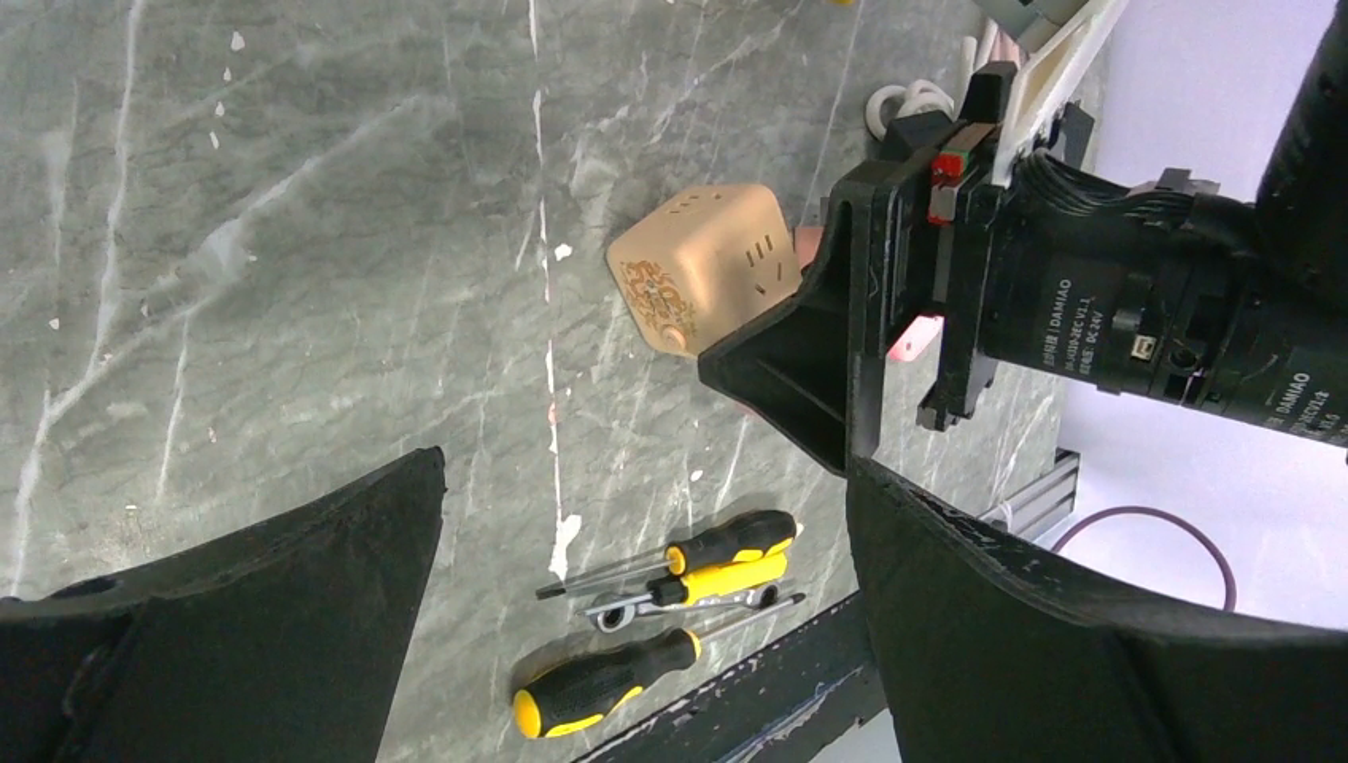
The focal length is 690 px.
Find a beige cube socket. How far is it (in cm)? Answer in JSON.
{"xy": [704, 266], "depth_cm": 26.9}
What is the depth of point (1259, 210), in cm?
15.7
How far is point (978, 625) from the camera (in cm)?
8.4
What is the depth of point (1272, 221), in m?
0.152
